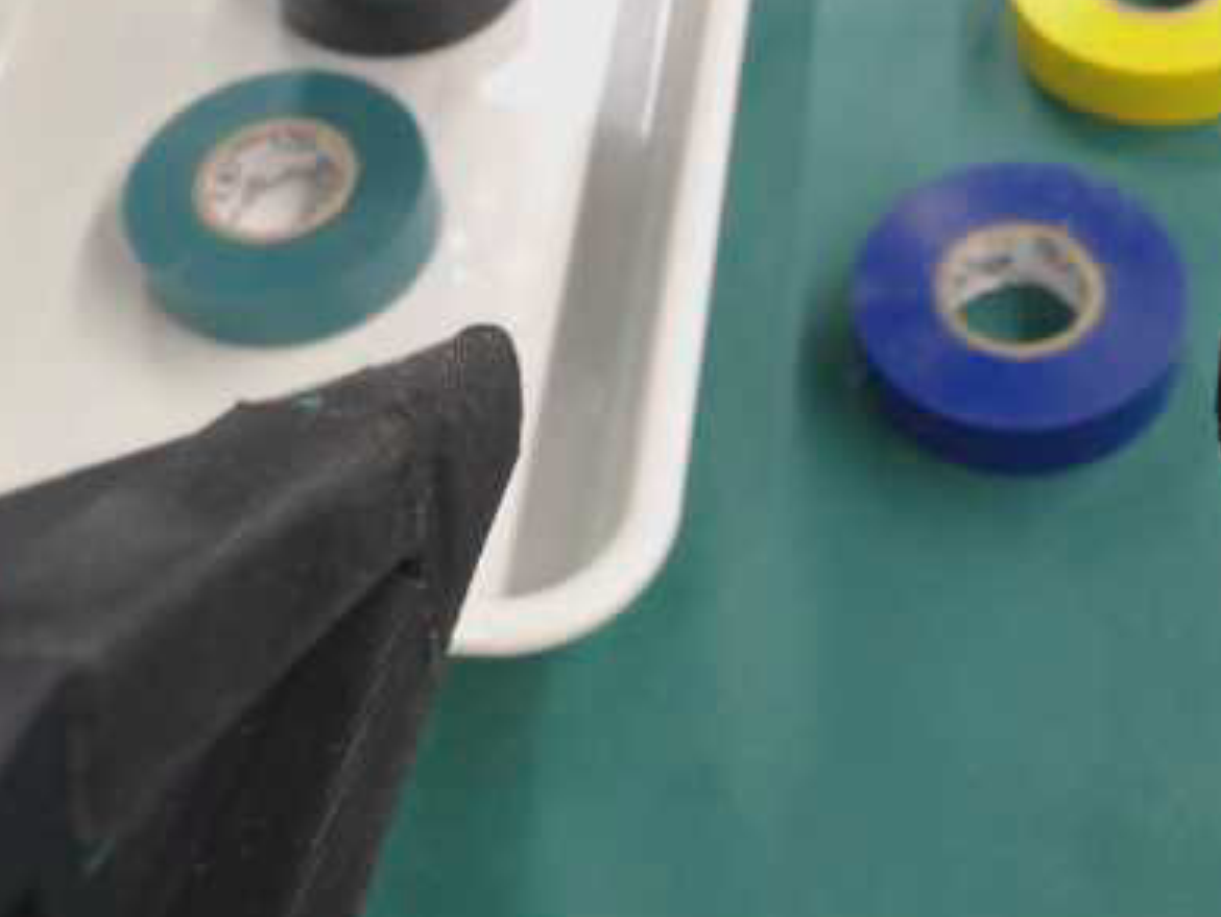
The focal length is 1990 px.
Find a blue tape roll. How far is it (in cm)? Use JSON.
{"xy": [1044, 405], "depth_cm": 42.3}
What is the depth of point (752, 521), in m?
0.429
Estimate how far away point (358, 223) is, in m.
0.458
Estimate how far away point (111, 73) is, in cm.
52.2
